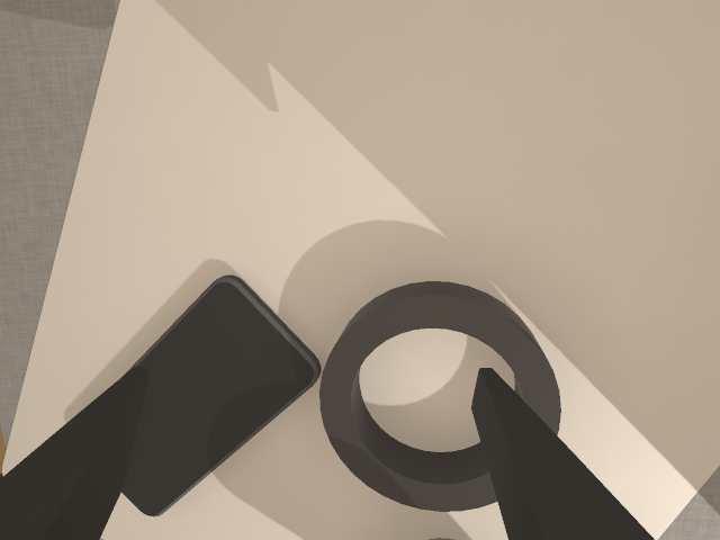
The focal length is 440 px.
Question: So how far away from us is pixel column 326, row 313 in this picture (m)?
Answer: Approximately 0.220m.

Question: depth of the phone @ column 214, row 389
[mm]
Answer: Approximately 231mm.

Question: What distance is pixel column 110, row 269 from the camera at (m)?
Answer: Approximately 0.235m.

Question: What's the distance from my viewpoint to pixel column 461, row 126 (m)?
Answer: Approximately 0.190m.

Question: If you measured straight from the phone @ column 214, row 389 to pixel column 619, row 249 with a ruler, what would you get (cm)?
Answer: Approximately 20.6cm.

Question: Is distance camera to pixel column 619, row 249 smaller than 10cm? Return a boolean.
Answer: False

